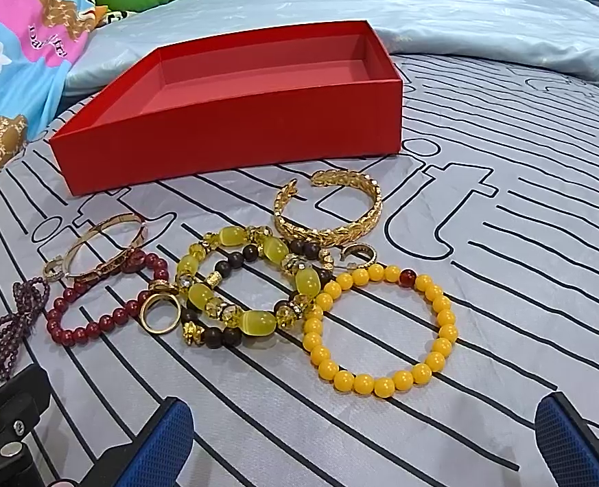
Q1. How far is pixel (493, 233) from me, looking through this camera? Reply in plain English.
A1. Maybe 20.0 centimeters.

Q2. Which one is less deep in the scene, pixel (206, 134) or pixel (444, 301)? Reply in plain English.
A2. The closer one is pixel (444, 301).

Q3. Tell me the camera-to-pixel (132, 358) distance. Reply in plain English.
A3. Around 17.3 centimeters.

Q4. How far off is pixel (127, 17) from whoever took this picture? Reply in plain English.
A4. That's 87.1 centimeters.

